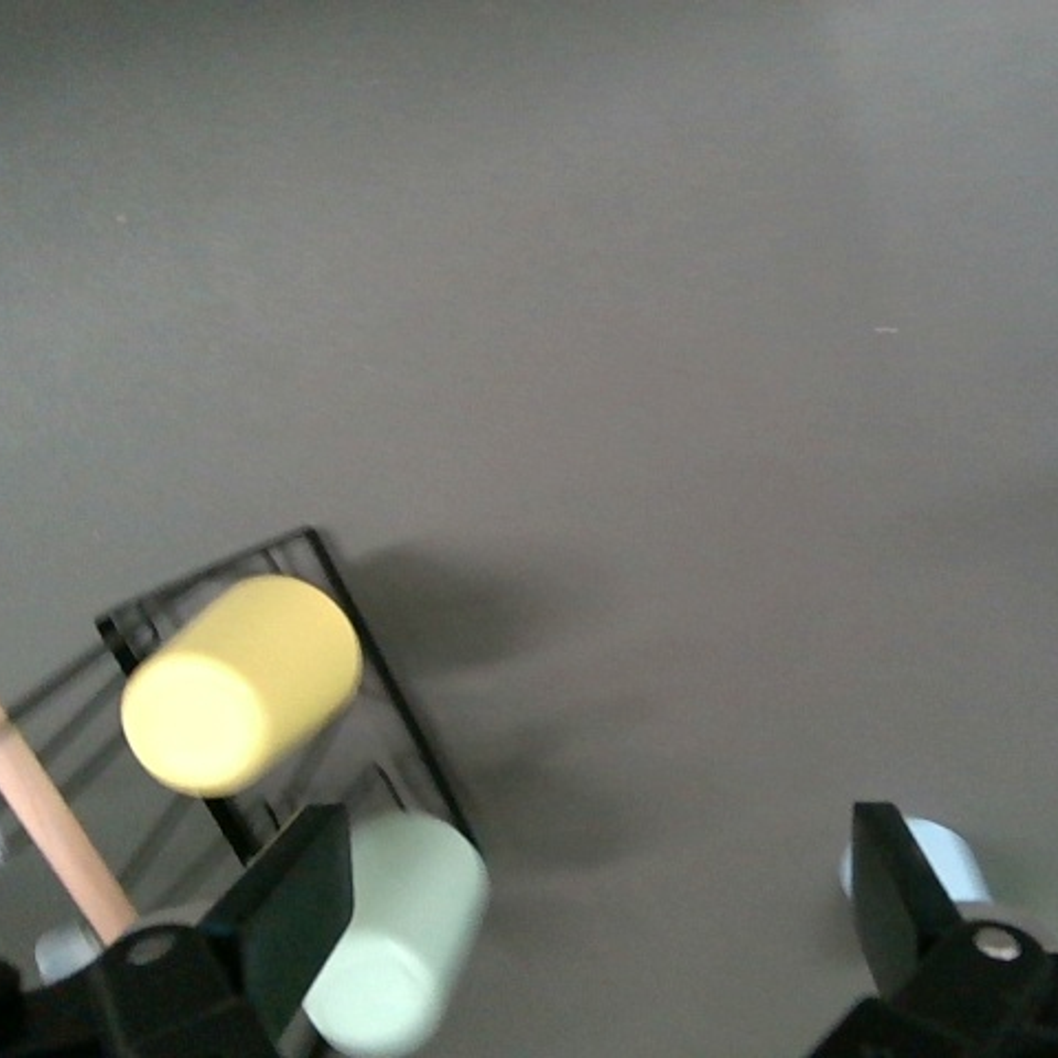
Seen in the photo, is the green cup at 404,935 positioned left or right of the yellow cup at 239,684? right
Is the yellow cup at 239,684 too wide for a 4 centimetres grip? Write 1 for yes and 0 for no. 1
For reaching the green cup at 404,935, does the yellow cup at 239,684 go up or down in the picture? down
